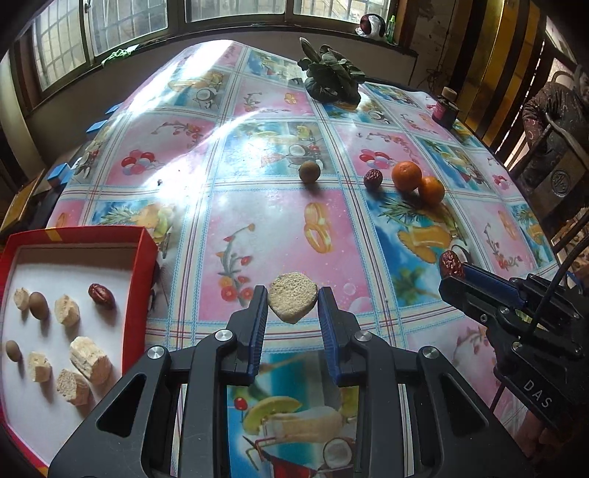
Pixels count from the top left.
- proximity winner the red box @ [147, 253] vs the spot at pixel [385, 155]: red box @ [147, 253]
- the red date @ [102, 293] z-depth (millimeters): 123
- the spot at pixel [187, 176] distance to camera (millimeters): 223
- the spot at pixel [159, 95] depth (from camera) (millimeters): 259
